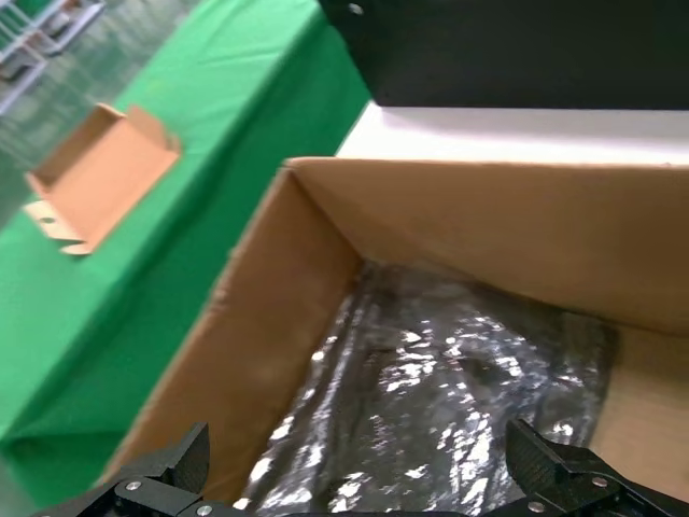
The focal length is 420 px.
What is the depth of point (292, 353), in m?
0.335
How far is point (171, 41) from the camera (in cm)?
116.3
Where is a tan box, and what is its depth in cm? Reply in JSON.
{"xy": [106, 166], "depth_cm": 86.5}
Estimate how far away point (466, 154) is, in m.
0.442
